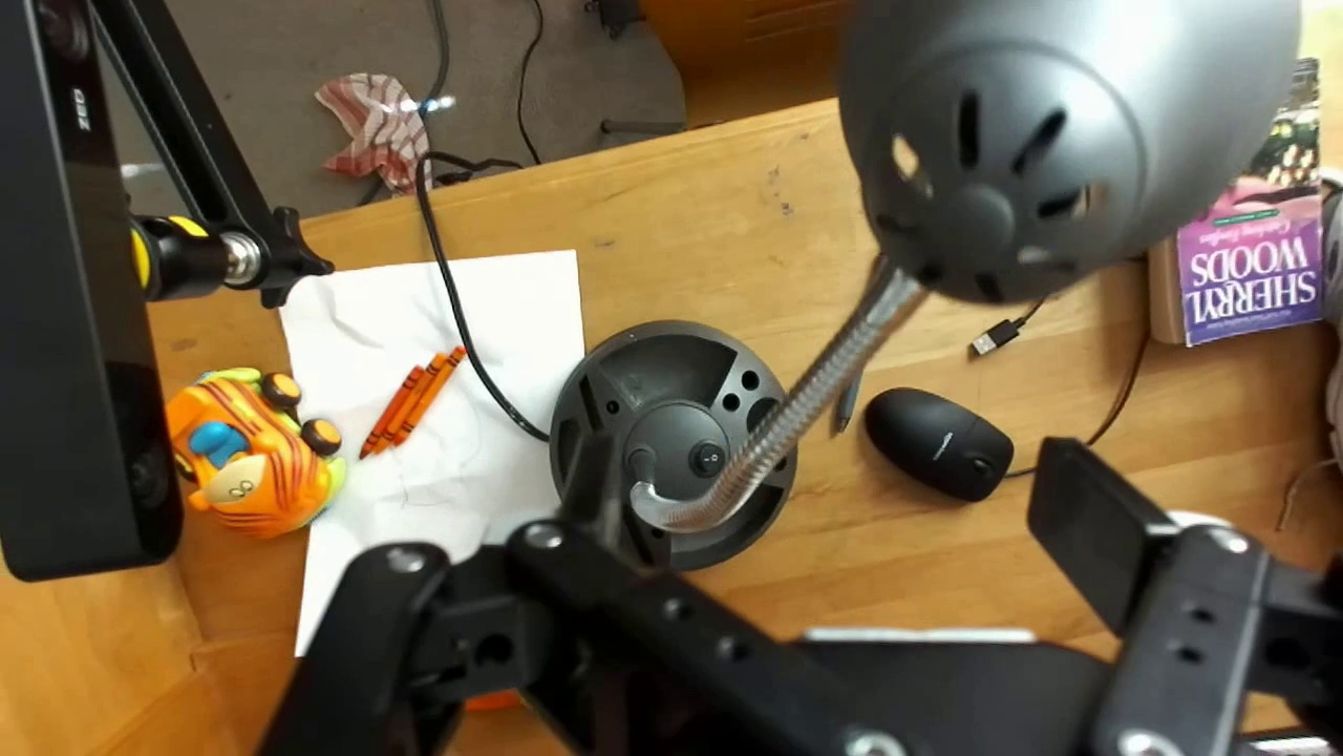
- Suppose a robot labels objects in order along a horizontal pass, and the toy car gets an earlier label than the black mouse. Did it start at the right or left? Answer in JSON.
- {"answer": "left"}
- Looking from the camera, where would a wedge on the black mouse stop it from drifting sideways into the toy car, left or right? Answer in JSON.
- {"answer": "left"}
